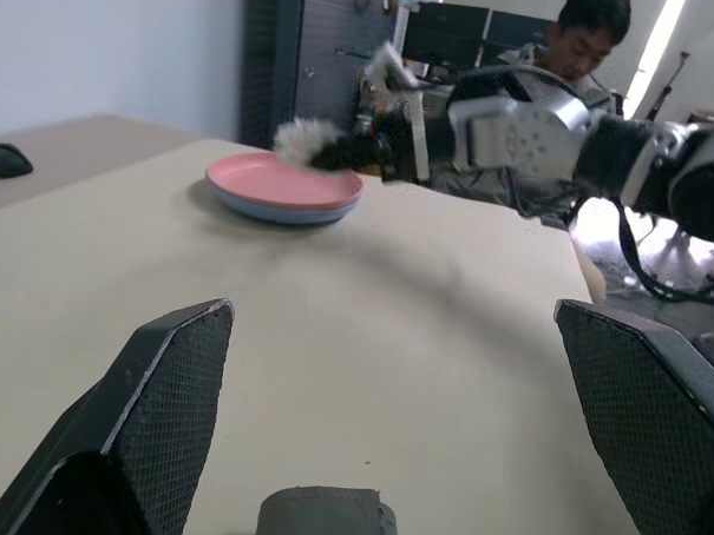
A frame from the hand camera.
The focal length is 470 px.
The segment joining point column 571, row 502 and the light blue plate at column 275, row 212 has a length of 377 mm.
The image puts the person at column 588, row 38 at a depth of 1055 mm.
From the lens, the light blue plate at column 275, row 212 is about 505 mm away.
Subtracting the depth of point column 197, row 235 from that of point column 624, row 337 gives -387 mm.
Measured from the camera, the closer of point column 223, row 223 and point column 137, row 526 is point column 137, row 526.
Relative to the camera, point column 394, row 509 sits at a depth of 233 mm.
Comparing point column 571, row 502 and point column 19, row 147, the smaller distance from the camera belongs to point column 571, row 502.
